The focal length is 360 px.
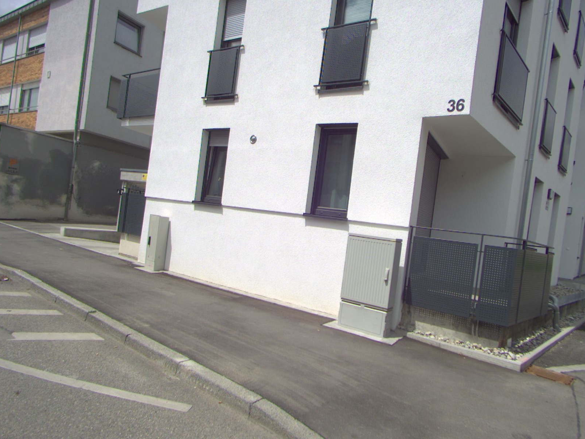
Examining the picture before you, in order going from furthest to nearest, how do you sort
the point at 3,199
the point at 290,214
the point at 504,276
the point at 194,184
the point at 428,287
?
the point at 3,199, the point at 194,184, the point at 290,214, the point at 428,287, the point at 504,276

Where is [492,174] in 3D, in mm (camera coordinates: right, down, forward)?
(3979, -854, 7093)

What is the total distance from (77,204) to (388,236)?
49.0 ft

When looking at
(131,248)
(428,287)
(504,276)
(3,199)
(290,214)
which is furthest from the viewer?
(3,199)

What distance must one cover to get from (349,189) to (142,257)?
5439mm

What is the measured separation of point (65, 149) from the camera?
15.3 metres

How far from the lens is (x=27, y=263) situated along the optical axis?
7.63m

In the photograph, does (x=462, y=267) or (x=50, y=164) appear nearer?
(x=462, y=267)

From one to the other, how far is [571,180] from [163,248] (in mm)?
11618

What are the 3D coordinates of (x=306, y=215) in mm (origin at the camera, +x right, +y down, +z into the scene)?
(258, -61, 6306)

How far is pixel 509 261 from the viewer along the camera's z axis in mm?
4734

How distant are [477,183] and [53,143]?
15611 millimetres

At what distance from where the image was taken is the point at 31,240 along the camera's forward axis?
1063 cm

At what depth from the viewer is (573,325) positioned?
7.43 meters

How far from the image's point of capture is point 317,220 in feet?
20.8

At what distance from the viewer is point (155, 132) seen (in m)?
8.92

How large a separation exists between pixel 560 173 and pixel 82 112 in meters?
17.4

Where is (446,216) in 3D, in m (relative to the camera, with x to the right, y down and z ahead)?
(3.26, -0.07, 7.53)

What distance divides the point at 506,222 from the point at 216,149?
622cm

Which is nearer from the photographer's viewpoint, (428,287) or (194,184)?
(428,287)

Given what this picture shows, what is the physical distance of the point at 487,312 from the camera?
4891 mm

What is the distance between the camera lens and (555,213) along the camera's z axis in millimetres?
9974

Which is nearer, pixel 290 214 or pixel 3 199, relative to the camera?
pixel 290 214
